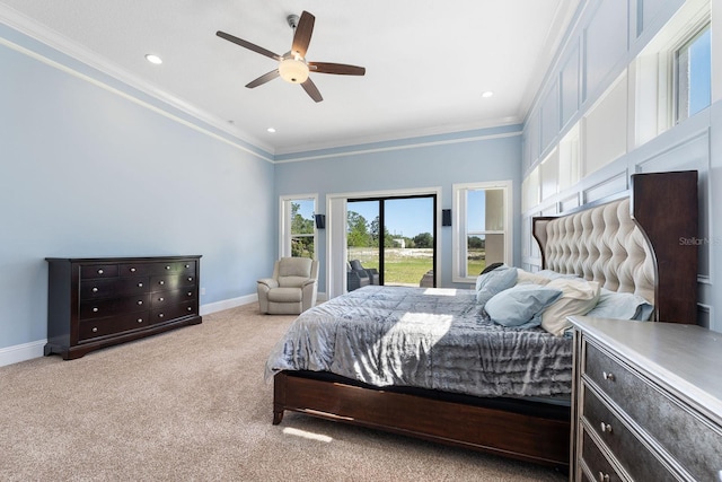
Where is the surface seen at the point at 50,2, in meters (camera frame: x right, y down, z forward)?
(-2.67, -2.05, 2.58)

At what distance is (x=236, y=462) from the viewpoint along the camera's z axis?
157cm

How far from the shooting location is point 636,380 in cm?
85

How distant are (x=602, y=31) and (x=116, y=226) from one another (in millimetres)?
4992

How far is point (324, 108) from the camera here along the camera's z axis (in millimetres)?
4473

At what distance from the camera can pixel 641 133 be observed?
160 centimetres

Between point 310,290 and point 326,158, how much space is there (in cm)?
270

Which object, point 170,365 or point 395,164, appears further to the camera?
point 395,164

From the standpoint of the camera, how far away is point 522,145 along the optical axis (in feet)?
15.1

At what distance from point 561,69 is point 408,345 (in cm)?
295

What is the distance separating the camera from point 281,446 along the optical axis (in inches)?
66.9

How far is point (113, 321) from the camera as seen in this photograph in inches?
127

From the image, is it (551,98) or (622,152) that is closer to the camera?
(622,152)

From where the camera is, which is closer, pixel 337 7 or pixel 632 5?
pixel 632 5

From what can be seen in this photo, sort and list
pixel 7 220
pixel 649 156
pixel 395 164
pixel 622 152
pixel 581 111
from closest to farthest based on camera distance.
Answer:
pixel 649 156, pixel 622 152, pixel 581 111, pixel 7 220, pixel 395 164

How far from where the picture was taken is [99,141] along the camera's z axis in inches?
135

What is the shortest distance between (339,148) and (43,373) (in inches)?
196

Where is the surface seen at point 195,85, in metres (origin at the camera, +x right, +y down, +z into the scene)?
(-2.14, -2.02, 3.89)

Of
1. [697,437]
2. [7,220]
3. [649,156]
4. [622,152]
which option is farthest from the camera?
[7,220]

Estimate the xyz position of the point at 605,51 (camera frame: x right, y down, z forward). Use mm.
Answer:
(1609, -1249, 1980)

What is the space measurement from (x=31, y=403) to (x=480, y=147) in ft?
18.9

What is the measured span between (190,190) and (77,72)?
5.71 feet

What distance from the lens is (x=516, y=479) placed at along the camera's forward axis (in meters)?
1.47
